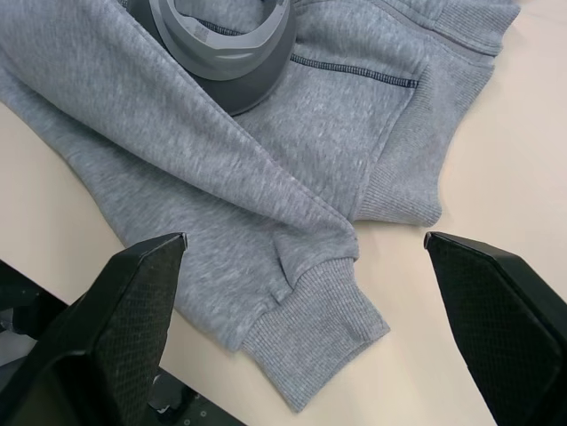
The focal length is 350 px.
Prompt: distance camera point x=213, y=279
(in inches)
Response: 7.2 in.

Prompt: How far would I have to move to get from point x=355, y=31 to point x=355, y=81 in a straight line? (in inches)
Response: 1.2 in.

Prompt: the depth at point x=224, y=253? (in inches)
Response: 7.4 in.

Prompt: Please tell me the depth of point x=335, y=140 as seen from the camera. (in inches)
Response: 8.0 in.

